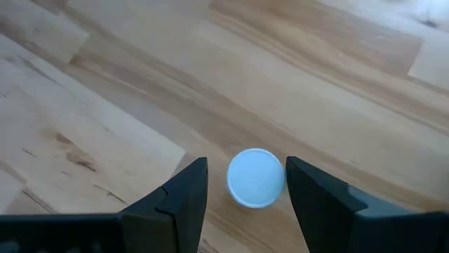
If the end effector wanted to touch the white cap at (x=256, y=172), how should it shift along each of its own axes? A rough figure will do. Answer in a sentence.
Along the gripper's own axes, the white cap at (x=256, y=172) is offset from the fingertips by 3 mm right, 1 mm down and 5 mm back.

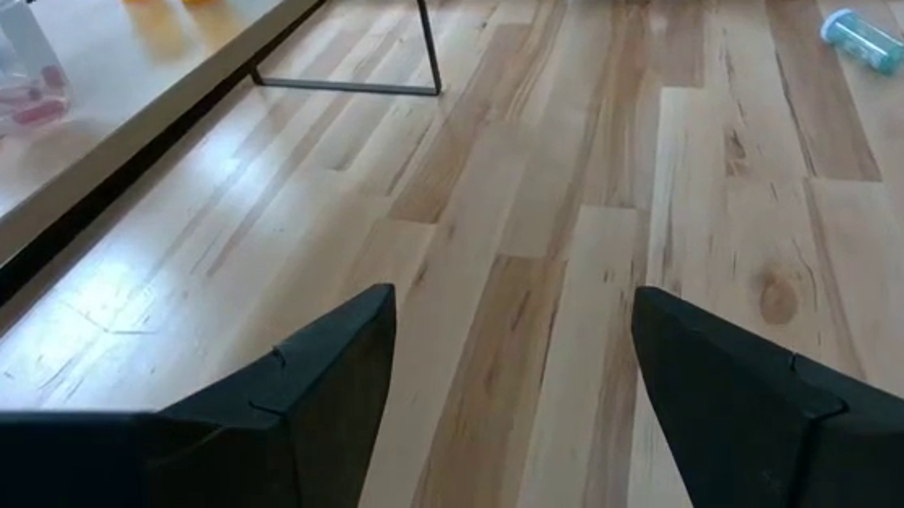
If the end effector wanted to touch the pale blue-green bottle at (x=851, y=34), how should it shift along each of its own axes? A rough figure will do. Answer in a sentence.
Along the gripper's own axes, the pale blue-green bottle at (x=851, y=34) is offset from the fingertips by 282 mm right, 53 mm up and 338 mm forward.

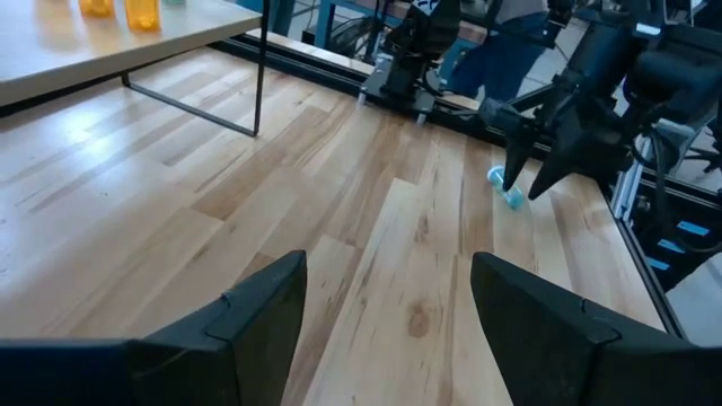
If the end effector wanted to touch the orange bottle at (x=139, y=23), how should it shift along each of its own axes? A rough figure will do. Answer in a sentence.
Along the gripper's own axes, the orange bottle at (x=139, y=23) is offset from the fingertips by 183 mm left, 93 mm up and 212 mm forward.

